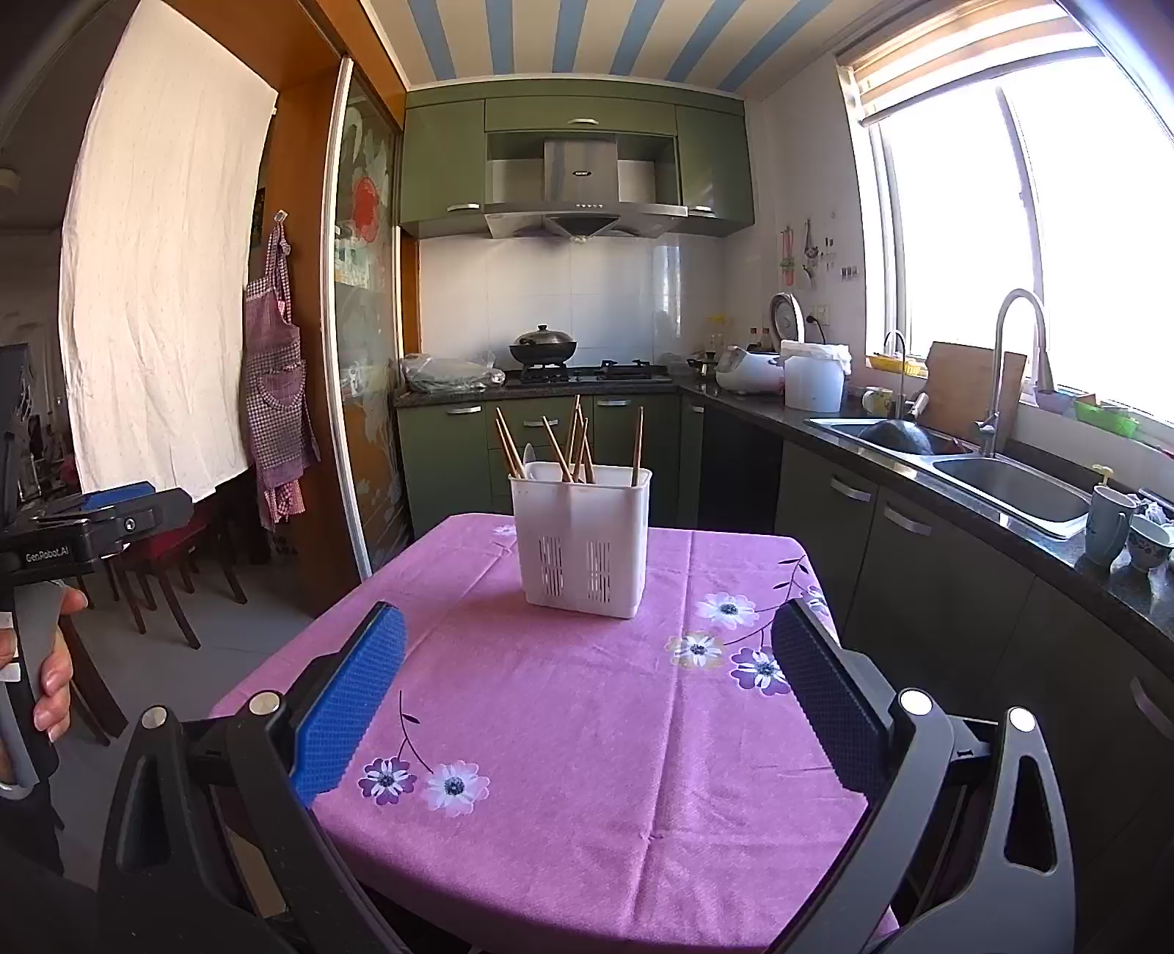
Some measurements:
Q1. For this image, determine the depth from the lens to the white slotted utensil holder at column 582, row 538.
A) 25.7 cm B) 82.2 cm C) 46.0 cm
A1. C

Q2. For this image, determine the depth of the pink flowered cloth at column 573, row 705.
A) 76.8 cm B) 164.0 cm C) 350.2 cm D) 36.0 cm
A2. D

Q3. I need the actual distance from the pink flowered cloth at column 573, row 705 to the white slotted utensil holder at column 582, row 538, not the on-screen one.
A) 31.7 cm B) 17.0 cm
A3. B

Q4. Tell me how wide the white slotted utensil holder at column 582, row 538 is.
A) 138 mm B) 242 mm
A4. A

